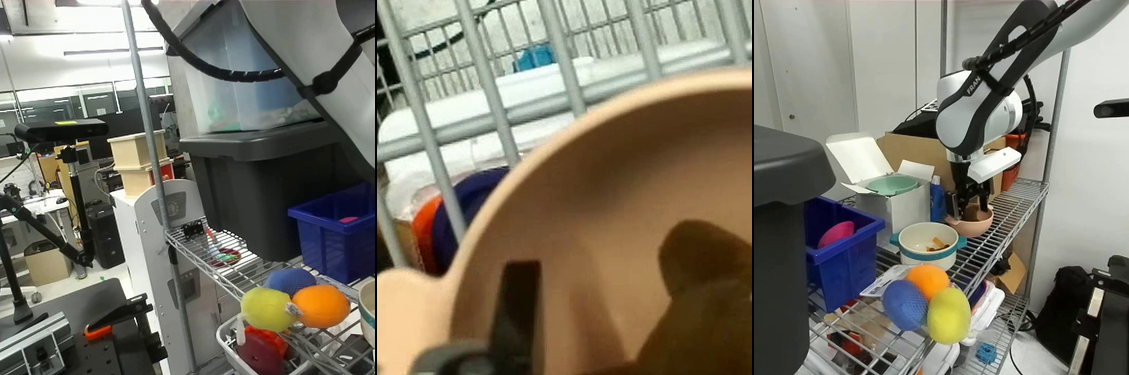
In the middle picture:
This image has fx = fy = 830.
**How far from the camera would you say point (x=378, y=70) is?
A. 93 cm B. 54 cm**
A.

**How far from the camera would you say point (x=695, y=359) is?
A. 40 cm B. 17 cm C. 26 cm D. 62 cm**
B.

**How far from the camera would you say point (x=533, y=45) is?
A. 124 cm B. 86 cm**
B.

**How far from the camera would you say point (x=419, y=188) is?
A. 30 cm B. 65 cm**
B.

